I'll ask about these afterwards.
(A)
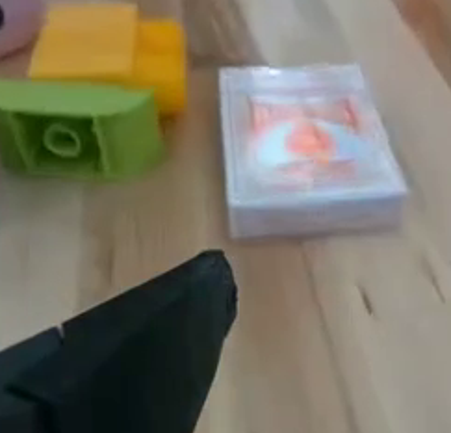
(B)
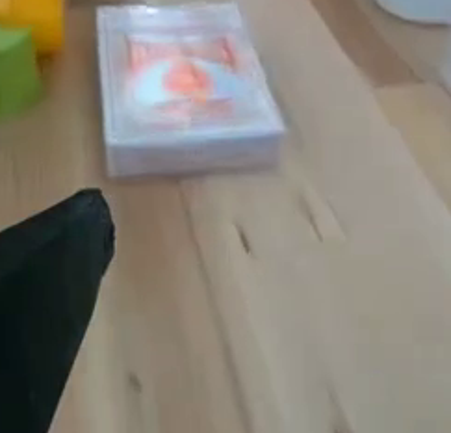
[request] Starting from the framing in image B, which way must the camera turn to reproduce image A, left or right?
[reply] Left
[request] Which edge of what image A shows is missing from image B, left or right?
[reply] Left
